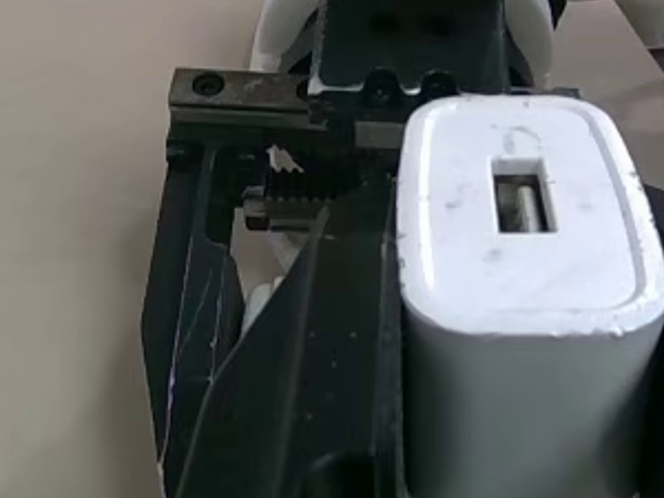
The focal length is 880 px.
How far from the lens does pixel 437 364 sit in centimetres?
7.1

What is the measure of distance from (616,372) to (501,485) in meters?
0.015

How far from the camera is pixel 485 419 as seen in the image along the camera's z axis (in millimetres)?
72

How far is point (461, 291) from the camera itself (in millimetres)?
71

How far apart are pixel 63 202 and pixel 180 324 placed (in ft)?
0.359

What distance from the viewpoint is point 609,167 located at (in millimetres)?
81

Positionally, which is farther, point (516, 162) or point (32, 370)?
point (32, 370)

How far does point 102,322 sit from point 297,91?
0.081m

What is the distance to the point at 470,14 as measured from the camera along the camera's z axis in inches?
6.56

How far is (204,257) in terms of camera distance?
0.166m

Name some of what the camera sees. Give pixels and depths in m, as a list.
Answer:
- white charger (525, 361): 0.068 m

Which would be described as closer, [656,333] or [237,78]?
[656,333]

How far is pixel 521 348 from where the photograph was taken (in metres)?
0.068

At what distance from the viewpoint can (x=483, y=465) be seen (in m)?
0.076

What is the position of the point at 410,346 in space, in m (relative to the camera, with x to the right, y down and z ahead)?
(0.007, 0.008, 0.073)

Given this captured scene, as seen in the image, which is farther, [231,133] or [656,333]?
[231,133]

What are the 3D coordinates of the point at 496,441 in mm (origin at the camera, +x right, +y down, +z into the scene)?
(14, 16, 74)

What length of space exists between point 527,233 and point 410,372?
0.056ft
